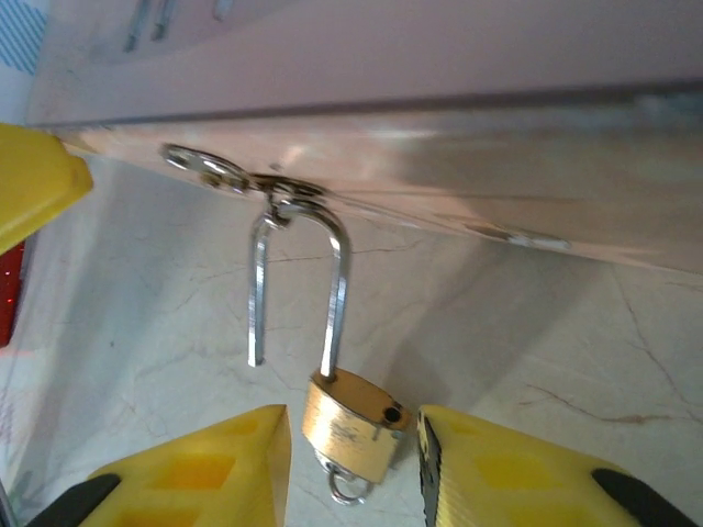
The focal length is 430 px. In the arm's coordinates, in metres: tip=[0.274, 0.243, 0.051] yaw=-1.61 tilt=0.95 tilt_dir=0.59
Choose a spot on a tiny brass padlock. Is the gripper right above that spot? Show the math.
Tiny brass padlock: at (349, 423)
Where the gripper would land: (445, 414)
Gap right in the picture ≈ -0.017 m
Gap up in the picture ≈ -0.002 m
Picture right, in the arm's axes = (cos(yaw), sin(yaw)) = (cos(-1.61), sin(-1.61)) = (-0.039, -0.999)
Picture up, in the arm's axes = (-sin(yaw), cos(yaw)) = (0.999, -0.039)
Move = gap right × picture right + gap up × picture up = -0.017 × (-0.039, -0.999) + (-0.002) × (0.999, -0.039) = (-0.001, 0.017) m
Target = tip + move = (0.274, 0.243) + (-0.001, 0.017) = (0.273, 0.260) m
Length of the move = √((-0.001)² + 0.017²) = 0.017 m
Lined up (within 0.02 m)? 0.017 < 0.02, so yes
